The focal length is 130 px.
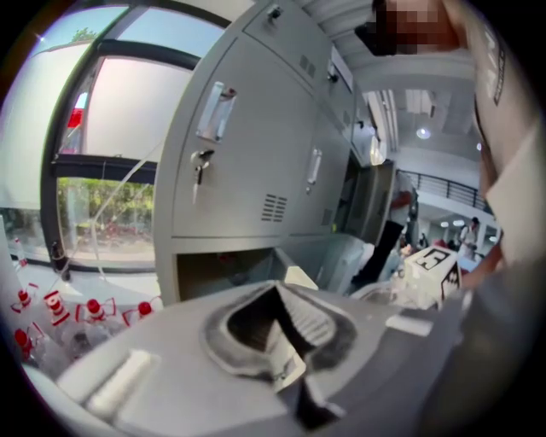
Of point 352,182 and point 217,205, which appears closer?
point 217,205

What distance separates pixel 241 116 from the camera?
19.0 centimetres

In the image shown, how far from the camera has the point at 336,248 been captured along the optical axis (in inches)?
27.18

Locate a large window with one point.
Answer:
[111,128]

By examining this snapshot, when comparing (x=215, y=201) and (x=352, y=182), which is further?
(x=352, y=182)

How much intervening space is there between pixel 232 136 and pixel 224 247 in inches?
8.29

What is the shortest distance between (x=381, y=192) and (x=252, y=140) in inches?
24.91

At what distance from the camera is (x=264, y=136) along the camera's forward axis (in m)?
0.23

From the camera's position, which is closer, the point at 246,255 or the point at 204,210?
the point at 204,210

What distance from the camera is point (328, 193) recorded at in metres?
0.46

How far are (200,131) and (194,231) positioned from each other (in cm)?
16.3

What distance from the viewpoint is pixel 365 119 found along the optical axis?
583mm

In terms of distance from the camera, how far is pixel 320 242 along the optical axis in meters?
0.52

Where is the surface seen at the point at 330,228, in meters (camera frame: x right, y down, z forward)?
(0.252, 0.042, 0.551)

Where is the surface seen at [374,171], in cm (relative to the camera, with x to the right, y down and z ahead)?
(53.5, -25.6, 55.8)

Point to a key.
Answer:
[198, 169]

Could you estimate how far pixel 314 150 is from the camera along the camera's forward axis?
0.34 metres

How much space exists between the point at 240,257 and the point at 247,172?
0.37m

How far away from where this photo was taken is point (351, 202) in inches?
28.53
